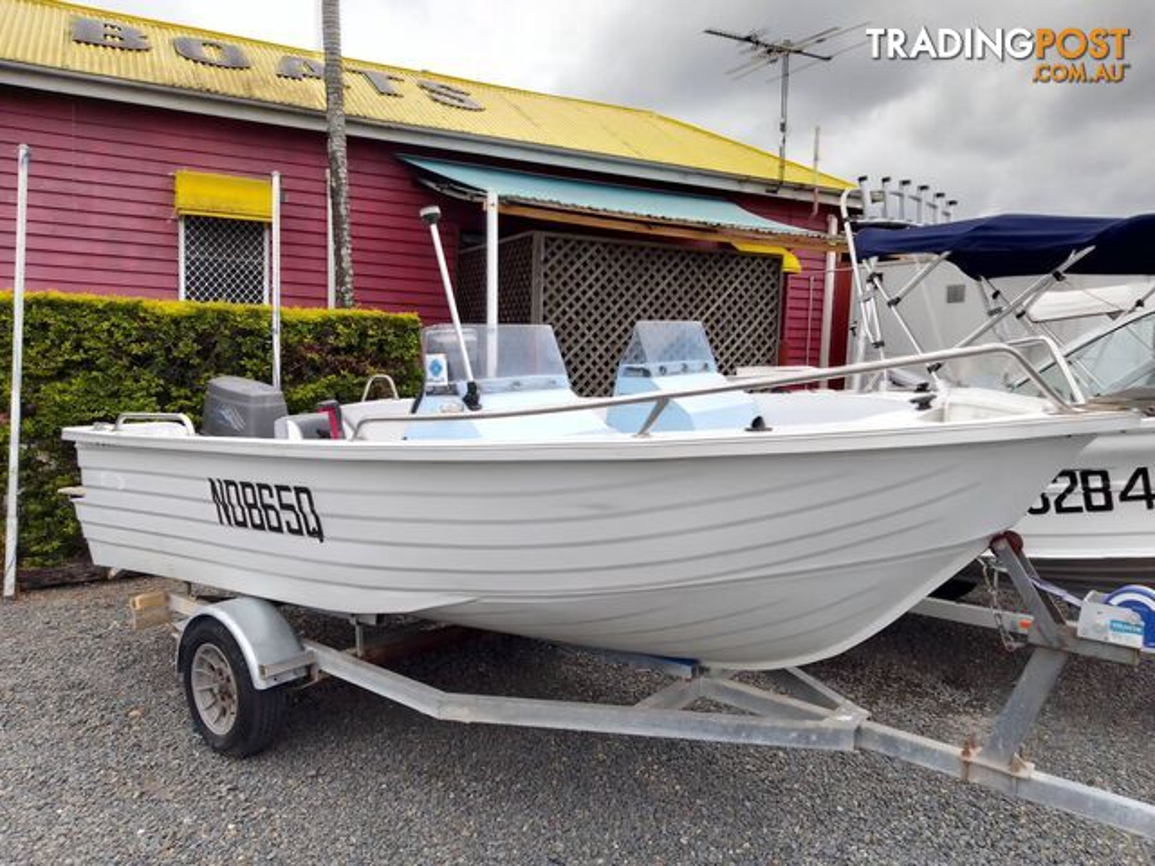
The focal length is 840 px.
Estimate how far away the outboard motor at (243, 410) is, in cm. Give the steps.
Opposite edges: (203, 406), (286, 406)
Actual size ≈ 37.6 cm
Size in pixels = 286 - 203 = 83 px
Depth = focal length × actual size / size in pixels = 840 × 37.6 / 83 = 380.5 cm
